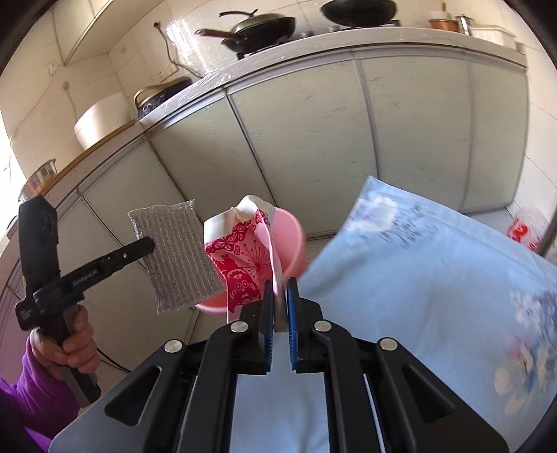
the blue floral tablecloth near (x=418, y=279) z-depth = 20.8 cm
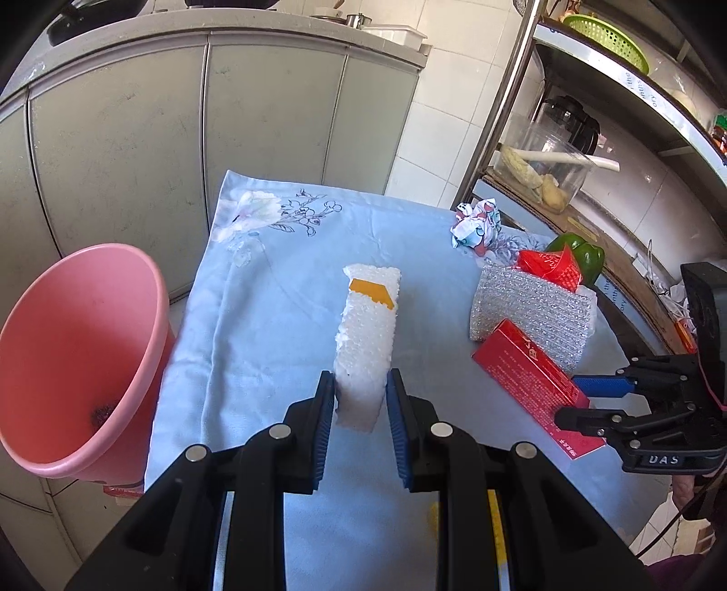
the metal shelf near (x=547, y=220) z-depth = 42.8 cm
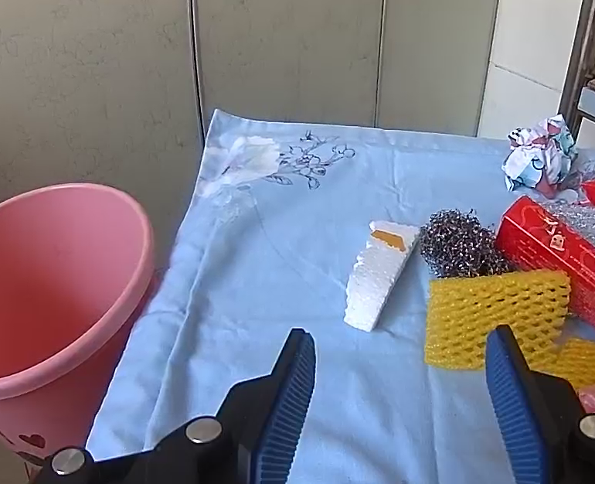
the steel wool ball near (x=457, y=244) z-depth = 26.5 cm
